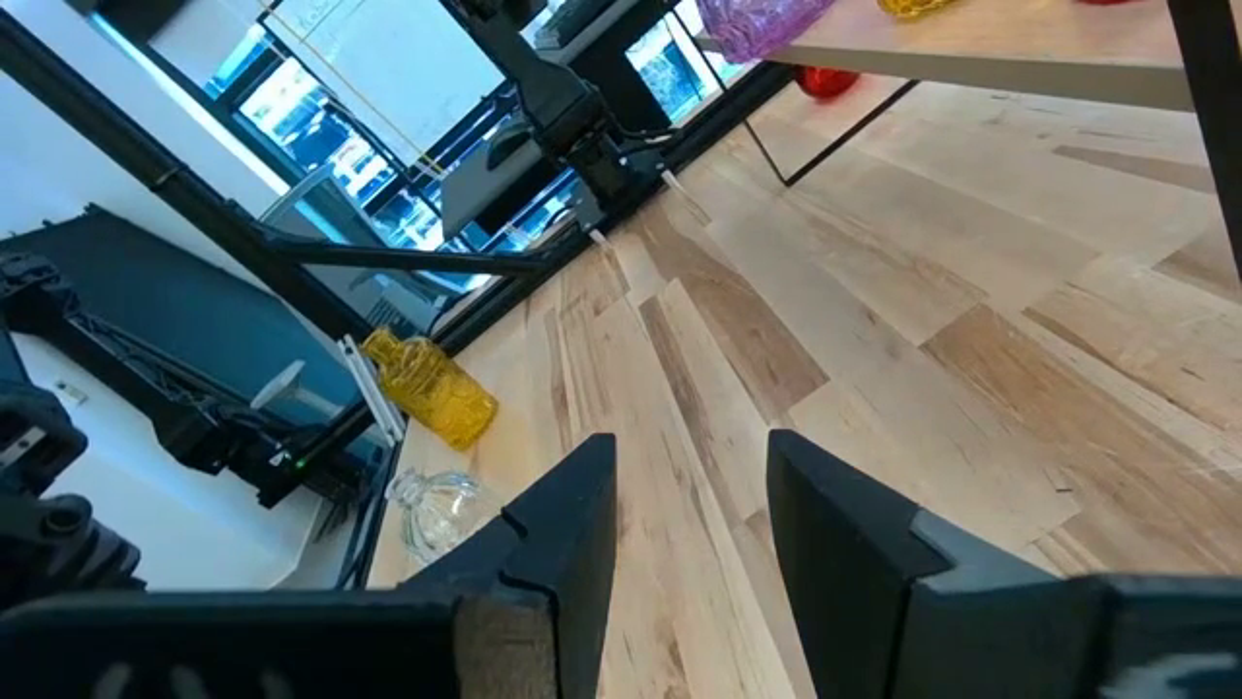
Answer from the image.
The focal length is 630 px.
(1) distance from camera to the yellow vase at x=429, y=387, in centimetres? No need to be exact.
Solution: 57 cm
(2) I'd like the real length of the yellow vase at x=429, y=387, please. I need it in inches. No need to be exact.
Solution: 5 in
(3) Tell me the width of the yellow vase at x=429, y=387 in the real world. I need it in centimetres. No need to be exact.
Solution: 6 cm
